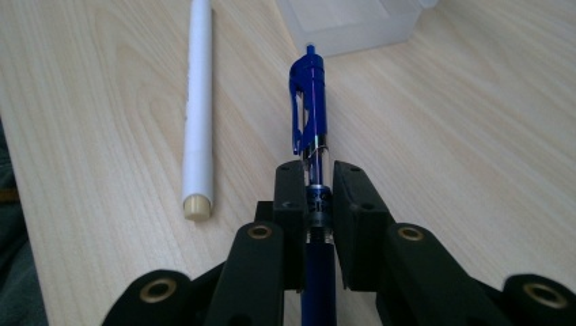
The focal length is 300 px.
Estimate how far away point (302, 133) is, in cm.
10.8
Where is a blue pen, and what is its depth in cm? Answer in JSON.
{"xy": [309, 113], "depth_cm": 10.8}
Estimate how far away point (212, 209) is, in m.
0.130
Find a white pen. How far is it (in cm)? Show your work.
Location: (200, 107)
Edges: (186, 110), (211, 110)
Span in pixels = 211 - 186 = 25 px
True span: about 1.2 cm
Depth = focal length * true span / span in pixels = 300 * 1.2 / 25 = 14.4 cm
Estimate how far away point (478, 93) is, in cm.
16.2
